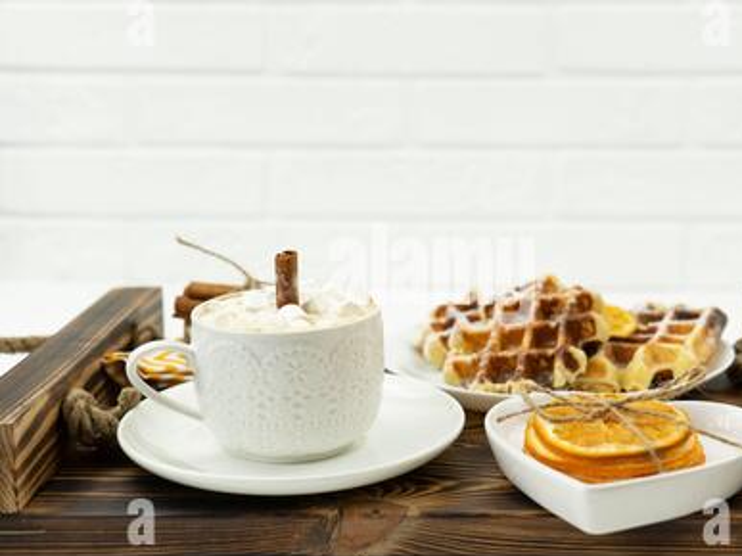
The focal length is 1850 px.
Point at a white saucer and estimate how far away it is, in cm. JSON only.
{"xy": [355, 466], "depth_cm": 83.3}
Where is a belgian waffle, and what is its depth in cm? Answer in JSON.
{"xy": [516, 338], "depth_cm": 100.4}
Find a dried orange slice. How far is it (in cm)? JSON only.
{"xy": [612, 432], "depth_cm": 81.5}
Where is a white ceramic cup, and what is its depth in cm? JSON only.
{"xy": [280, 386], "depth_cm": 81.5}
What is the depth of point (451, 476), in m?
0.847
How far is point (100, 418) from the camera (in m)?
0.864
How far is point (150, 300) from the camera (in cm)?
108.3
